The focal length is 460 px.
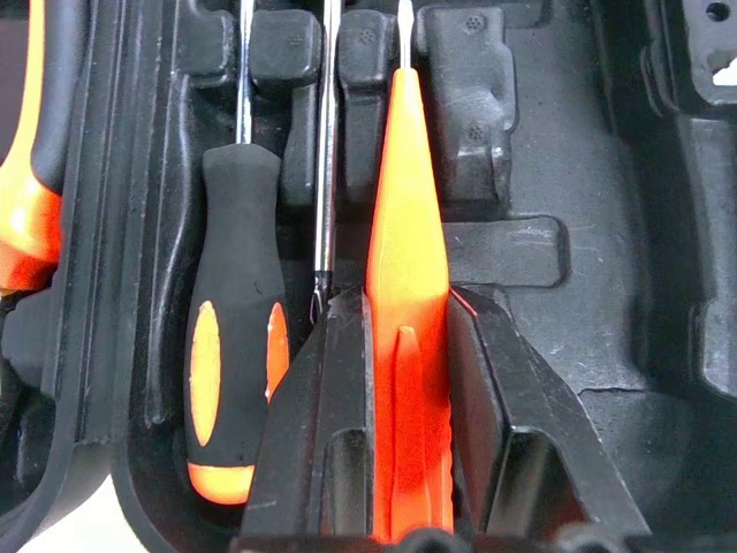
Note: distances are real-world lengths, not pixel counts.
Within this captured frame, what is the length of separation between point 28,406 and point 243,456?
0.050 meters

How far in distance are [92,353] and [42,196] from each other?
0.120 ft

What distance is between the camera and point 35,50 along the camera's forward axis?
103 millimetres

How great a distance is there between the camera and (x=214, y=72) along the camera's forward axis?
0.333 ft

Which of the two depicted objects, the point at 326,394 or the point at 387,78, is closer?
the point at 326,394

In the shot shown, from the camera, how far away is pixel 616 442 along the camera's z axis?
3.95 inches

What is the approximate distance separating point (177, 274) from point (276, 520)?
0.059 metres

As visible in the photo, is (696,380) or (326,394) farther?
(696,380)

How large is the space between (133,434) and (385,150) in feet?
0.245

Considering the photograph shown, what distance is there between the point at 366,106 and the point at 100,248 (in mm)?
63

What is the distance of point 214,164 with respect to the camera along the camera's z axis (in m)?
0.097

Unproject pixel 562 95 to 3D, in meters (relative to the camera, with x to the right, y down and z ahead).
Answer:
(0.050, -0.047, 0.115)

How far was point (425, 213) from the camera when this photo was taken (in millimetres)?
91

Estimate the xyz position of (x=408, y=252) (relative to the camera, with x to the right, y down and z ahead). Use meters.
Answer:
(0.008, -0.005, 0.090)

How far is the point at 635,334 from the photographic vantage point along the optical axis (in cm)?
10.5

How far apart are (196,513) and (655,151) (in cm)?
12.7

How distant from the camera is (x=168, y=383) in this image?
91mm

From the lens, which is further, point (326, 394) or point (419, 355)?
point (419, 355)

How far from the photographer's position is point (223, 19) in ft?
0.340

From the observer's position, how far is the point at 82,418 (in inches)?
3.34

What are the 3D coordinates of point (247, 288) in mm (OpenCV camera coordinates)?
(-24, 2, 92)
